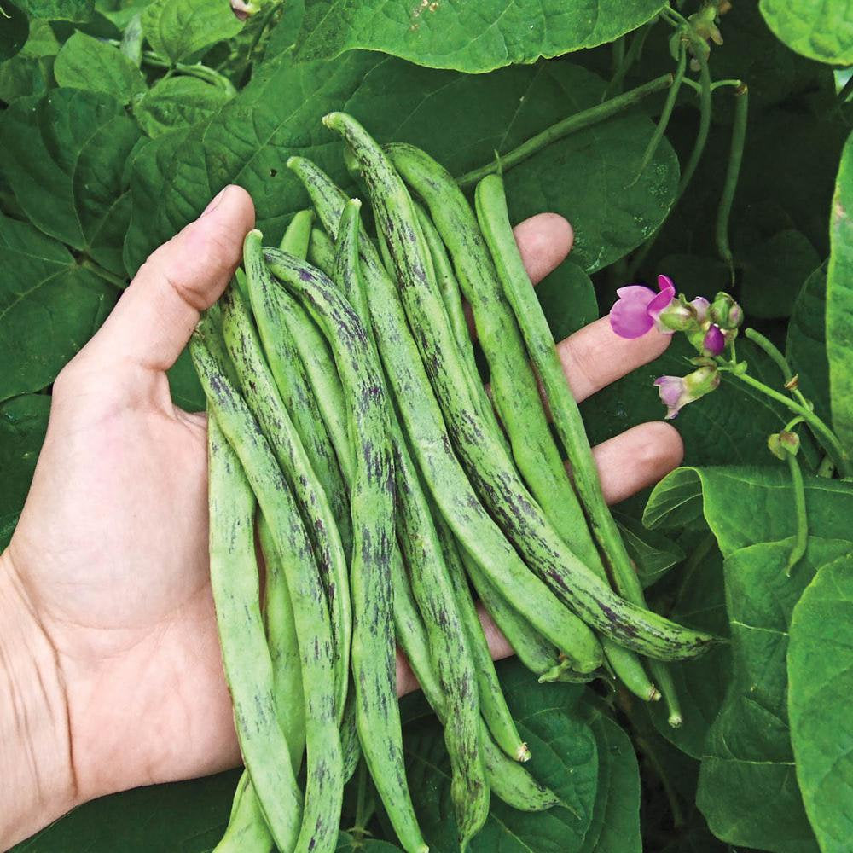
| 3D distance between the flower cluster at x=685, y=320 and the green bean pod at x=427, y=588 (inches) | 4.2 |
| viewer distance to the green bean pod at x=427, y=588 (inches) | 15.1 |
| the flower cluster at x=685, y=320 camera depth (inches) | 14.1 |
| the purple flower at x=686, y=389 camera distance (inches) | 14.2 |
